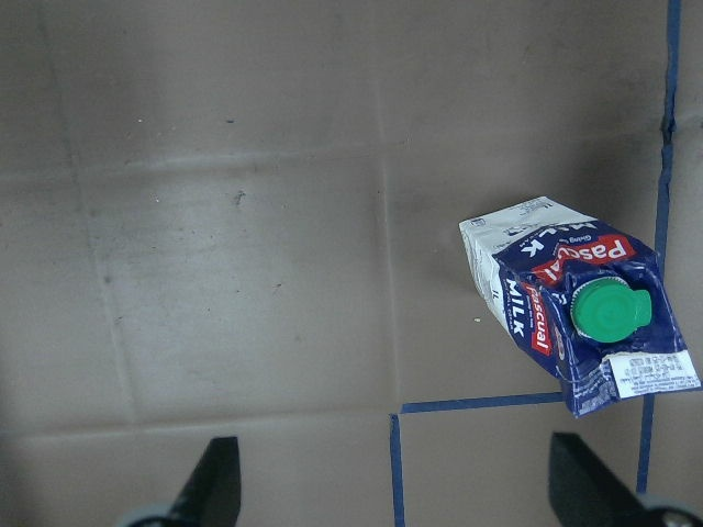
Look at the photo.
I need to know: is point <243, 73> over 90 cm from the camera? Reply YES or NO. NO.
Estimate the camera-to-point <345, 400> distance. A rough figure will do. Roughly 47 cm.
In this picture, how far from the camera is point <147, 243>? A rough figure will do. Roughly 43 cm.
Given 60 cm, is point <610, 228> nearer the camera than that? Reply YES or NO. YES.
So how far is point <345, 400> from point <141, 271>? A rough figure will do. Roughly 22 cm.
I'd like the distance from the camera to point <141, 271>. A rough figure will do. Roughly 44 cm.
